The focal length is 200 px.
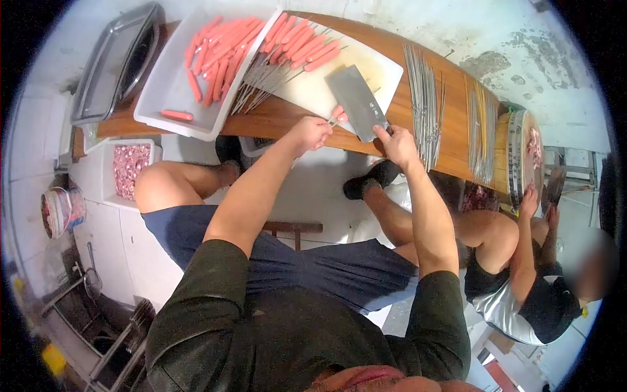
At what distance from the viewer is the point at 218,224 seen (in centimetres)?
28.6

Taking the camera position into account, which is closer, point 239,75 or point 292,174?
point 239,75

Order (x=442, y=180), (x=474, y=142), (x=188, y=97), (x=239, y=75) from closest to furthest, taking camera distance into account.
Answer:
(x=239, y=75) → (x=188, y=97) → (x=474, y=142) → (x=442, y=180)

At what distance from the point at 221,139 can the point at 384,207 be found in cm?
65.4

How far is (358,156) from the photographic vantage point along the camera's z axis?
793mm

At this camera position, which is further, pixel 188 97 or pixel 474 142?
pixel 474 142

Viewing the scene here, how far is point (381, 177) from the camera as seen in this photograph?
71.6cm

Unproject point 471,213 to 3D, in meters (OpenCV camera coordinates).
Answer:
(0.787, 0.046, 0.724)

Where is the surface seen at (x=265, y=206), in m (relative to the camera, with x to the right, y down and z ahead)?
(-0.075, 0.005, 0.363)

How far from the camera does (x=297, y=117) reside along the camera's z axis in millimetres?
472

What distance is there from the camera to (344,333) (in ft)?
1.105

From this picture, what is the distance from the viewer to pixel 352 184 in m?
0.807

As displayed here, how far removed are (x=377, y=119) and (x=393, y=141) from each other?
0.072 m

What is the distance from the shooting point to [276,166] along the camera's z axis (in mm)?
371

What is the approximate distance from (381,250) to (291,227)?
0.419 meters

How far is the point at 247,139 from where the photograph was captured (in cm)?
63.2

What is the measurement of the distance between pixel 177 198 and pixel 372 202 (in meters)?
0.582

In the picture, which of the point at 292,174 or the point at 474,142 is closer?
the point at 474,142

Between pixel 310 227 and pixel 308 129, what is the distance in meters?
0.501

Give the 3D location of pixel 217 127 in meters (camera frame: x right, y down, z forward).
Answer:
(-0.188, -0.162, 0.375)

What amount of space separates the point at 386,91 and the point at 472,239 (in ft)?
1.929

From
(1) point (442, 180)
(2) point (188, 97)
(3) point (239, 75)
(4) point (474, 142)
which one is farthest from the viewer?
(1) point (442, 180)

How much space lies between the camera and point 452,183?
0.743 m
